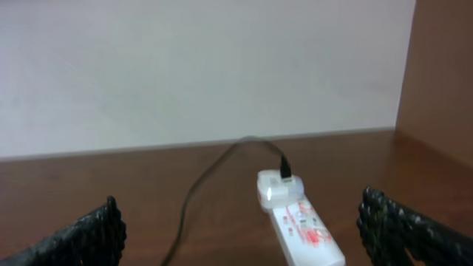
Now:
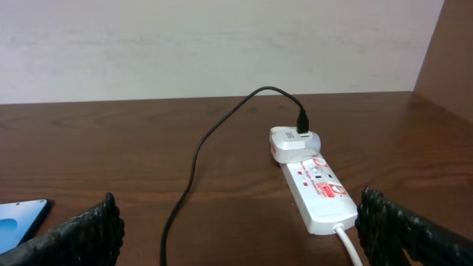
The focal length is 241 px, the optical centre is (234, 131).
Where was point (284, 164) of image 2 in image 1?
[270, 209]
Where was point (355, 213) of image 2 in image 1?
[341, 259]
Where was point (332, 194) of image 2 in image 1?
[317, 239]
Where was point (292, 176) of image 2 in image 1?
[277, 222]
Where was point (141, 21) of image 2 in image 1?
[135, 78]
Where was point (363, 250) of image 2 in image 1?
on the gripper
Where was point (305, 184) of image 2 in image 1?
[290, 229]
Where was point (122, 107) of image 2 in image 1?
[116, 157]
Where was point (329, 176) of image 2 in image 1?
[314, 219]
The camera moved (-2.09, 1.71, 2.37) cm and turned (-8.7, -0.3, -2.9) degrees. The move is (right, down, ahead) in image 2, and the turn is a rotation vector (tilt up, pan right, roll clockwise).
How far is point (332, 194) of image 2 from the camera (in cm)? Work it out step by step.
Same point in image 1: (317, 239)
Lens distortion: small
Without the rotation = (317, 239) rotated by (8.7, 0.3, 2.9) degrees = (309, 201)
Disparity in x = 309 - 332 = -23 px
Pixels from centre = 309 - 234 = 75 px
Depth = (focal length × move right - pixels from centre × move ahead) / disparity = (241 × (-2.09) - 75 × 2.37) / (-23) = (-503.69 - 177.75) / (-23) = -681.44 / (-23) = 29.6 cm
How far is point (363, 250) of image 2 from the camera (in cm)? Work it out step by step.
Same point in image 1: it moves with the camera, so can't triangulate
Depth ≈ 8.5 cm
